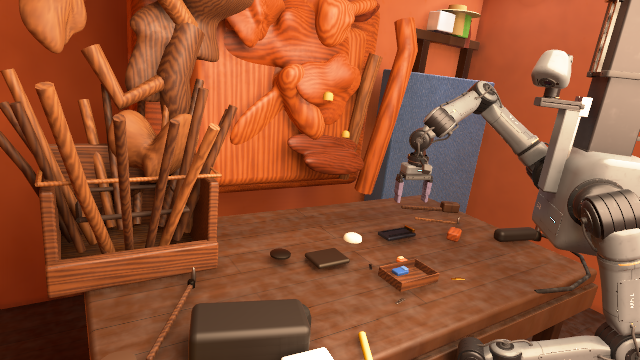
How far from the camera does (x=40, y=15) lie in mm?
1098

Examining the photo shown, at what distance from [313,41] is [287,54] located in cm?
14.4

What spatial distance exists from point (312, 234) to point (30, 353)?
56.75 inches

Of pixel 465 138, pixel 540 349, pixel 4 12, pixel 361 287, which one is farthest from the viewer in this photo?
pixel 465 138

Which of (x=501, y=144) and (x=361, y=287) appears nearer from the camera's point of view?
(x=361, y=287)

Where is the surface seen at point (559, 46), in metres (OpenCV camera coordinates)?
(1.730, -0.964, 2.817)

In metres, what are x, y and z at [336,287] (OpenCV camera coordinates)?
(0.051, 0.330, 1.196)

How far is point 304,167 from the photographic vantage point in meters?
2.120

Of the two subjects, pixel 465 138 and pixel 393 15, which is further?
pixel 465 138

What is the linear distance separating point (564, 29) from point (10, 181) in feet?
11.641

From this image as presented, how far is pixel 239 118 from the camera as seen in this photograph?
5.988ft

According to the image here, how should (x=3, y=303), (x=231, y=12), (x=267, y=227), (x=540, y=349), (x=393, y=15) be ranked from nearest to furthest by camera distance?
(x=540, y=349)
(x=231, y=12)
(x=267, y=227)
(x=3, y=303)
(x=393, y=15)

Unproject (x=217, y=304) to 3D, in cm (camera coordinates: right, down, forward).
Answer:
(-23.6, 28.7, 89.8)

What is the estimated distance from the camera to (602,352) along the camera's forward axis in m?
0.939

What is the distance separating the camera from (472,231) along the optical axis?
179.2cm

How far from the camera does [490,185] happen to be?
334.1cm

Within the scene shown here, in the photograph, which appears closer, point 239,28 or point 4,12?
point 239,28

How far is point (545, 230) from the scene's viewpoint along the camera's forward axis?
1.149 metres

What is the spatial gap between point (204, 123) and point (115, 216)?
773mm

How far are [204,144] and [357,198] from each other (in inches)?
89.06

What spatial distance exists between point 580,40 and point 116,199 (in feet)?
9.947

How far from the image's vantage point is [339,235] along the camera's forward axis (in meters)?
1.579

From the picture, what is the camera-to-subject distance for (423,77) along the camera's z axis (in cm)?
275.2
